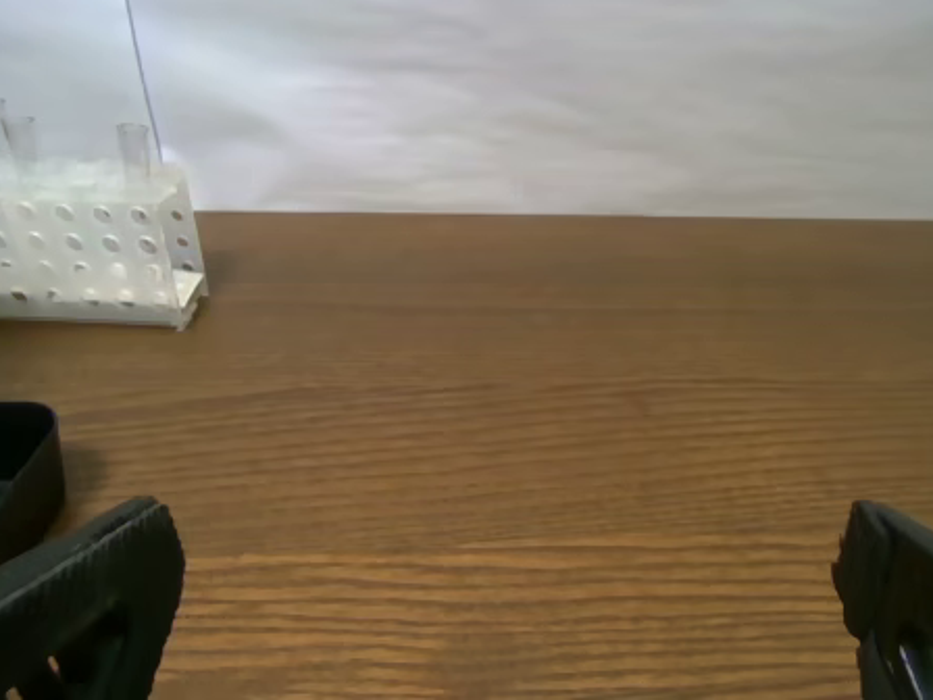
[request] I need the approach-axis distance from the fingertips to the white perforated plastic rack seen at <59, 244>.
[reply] 312 mm
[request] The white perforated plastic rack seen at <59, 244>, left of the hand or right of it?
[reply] Left
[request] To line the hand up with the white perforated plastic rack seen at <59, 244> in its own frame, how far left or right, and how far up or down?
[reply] Left by 280 mm; down by 76 mm
